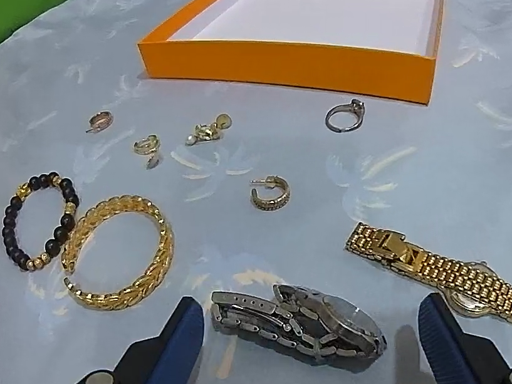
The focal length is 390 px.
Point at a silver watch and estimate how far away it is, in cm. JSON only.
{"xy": [303, 327], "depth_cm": 12.7}
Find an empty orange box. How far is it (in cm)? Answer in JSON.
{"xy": [291, 57], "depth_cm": 22.0}
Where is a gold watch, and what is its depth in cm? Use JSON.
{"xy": [435, 267], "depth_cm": 14.3}
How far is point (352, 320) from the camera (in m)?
0.125
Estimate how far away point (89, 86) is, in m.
0.275
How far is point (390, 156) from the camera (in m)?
0.190
